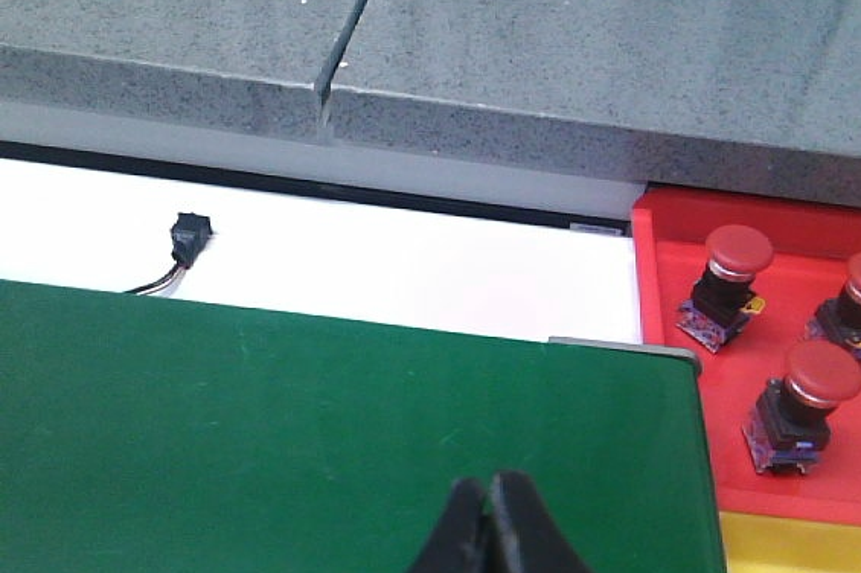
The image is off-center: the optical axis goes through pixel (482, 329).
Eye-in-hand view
Operator: position of the domed red button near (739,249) wrt camera, x right, y down, z forward, units centimeters?
Robot: (14.6, -4.6, 42.7)
